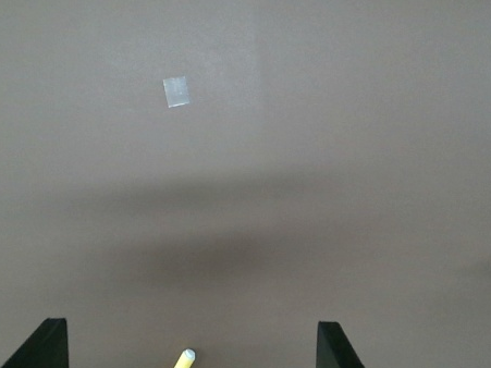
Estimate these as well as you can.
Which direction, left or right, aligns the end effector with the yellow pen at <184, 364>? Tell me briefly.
Left!

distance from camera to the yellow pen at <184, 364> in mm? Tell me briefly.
482 millimetres or so.

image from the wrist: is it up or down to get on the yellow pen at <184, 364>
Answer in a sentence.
Move the hand down.

